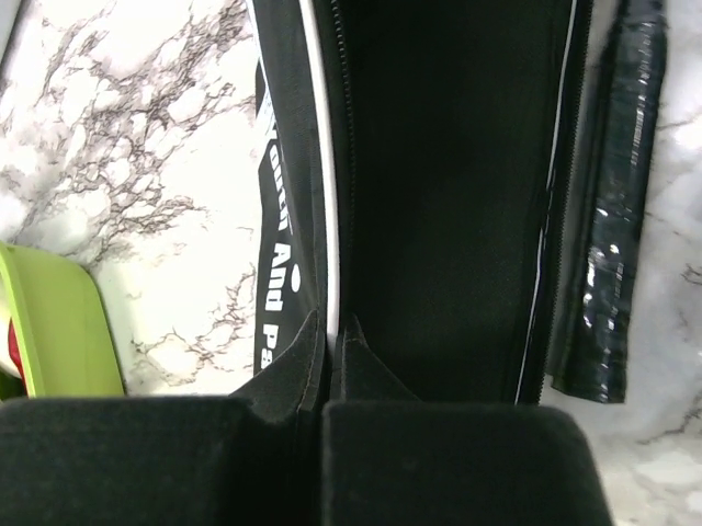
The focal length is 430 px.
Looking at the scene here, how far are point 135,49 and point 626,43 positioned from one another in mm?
356

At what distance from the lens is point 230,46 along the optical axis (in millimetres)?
307

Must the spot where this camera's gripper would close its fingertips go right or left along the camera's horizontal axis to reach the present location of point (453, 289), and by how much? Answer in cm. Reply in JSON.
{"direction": "right", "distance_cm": 5.6}

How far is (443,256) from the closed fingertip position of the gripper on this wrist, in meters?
0.089

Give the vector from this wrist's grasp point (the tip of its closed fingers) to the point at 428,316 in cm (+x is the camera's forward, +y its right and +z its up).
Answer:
(6.9, 4.4, -0.6)

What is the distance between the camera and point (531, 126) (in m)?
0.208

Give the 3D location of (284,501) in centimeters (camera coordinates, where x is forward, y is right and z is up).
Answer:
(6.0, -1.0, -3.3)

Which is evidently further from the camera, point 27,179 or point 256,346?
point 27,179

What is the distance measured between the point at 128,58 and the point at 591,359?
40.4 centimetres

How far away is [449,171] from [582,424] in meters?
0.141

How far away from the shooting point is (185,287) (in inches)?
13.01

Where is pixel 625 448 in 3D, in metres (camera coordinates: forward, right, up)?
(0.200, 0.128, -0.085)

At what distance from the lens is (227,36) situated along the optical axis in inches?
12.13

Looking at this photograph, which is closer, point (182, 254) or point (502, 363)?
point (502, 363)

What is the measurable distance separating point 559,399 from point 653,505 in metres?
0.059

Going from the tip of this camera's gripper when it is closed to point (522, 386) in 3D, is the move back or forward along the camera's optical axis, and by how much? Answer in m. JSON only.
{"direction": "forward", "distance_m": 0.061}

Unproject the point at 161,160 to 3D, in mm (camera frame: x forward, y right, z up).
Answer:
(341, -154, 86)

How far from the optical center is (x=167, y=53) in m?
0.337

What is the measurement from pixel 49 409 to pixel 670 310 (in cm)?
23.0

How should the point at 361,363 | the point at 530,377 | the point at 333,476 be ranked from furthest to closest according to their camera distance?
the point at 530,377
the point at 361,363
the point at 333,476

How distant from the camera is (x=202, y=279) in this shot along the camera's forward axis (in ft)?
1.057

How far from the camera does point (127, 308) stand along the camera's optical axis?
14.30 inches

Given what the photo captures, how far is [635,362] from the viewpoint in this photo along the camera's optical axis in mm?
198

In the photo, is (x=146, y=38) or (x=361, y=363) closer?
(x=361, y=363)

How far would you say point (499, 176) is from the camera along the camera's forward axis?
21.2 centimetres

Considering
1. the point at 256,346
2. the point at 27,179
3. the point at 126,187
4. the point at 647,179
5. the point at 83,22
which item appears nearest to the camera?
the point at 647,179

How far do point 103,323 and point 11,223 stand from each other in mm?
194
